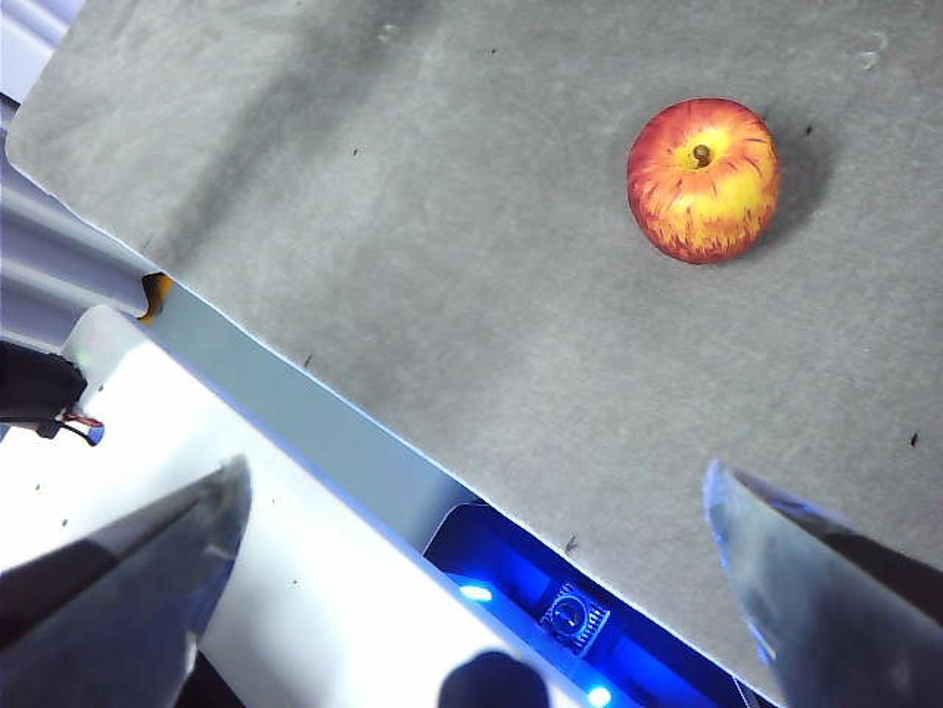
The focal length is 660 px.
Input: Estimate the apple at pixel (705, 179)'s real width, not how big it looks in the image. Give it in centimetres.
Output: Approximately 6.7 cm
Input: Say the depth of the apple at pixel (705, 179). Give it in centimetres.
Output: Approximately 29.7 cm
